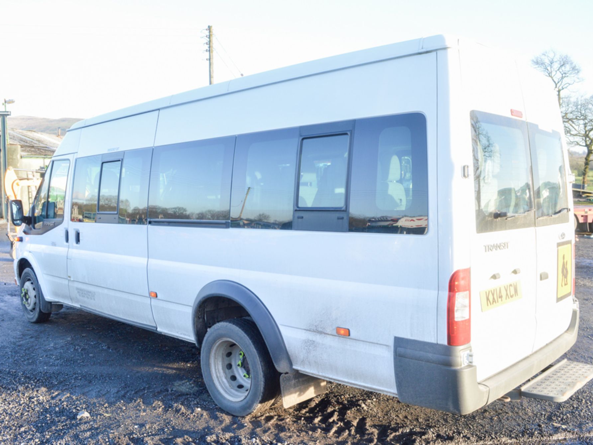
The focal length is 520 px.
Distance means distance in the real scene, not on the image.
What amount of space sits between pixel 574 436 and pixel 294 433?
2061 millimetres

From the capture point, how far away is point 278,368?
3.95 m

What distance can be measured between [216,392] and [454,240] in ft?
8.41

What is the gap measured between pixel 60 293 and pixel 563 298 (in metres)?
5.76

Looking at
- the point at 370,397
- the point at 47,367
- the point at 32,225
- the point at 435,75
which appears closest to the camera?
the point at 435,75

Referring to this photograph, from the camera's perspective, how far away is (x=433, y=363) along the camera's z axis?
3.09 m

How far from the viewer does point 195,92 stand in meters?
4.95

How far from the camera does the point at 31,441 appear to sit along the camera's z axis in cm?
391

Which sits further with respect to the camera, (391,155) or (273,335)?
(273,335)

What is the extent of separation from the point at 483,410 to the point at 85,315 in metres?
6.08

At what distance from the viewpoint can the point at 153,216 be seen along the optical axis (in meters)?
5.23

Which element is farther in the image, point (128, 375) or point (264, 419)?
point (128, 375)

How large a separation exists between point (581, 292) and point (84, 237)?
25.9ft

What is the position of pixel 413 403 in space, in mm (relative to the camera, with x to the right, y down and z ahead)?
(715, 1110, 3202)

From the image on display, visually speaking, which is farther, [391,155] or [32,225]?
[32,225]

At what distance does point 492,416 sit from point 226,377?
221 centimetres

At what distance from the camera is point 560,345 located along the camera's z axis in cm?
405

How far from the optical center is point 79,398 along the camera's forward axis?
4728mm

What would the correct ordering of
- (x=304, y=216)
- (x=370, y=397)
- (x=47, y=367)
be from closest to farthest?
(x=304, y=216), (x=370, y=397), (x=47, y=367)

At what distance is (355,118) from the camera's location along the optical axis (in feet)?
11.7

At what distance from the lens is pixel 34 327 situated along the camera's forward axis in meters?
7.35

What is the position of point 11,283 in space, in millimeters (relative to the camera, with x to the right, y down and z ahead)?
(-5854, 1242, 10839)

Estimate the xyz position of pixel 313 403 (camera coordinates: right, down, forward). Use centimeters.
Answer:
(15, 158, 457)
